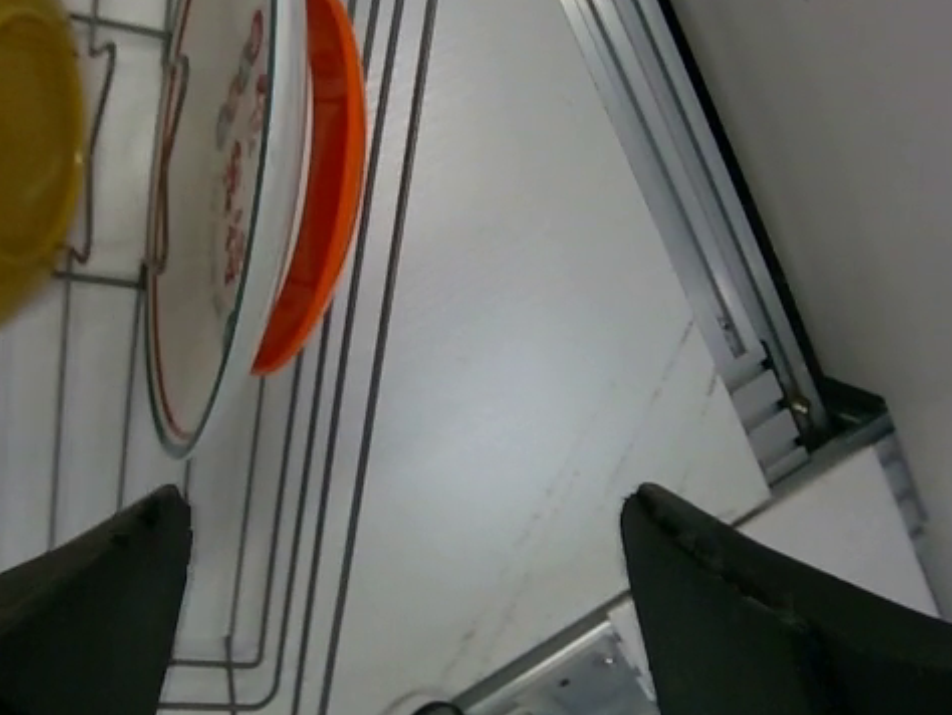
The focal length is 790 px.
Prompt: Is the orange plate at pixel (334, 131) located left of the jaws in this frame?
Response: yes

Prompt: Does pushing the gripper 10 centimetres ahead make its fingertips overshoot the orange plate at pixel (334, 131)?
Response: no

